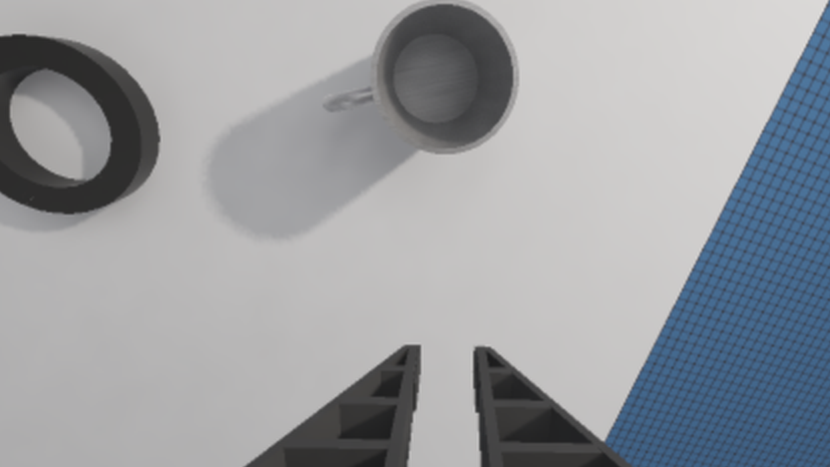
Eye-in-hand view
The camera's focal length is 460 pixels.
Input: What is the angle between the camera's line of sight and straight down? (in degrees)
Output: roughly 18°
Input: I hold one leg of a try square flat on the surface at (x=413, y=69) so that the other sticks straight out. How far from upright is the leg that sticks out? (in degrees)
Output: roughly 0°
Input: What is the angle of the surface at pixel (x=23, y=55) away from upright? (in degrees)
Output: roughly 90°
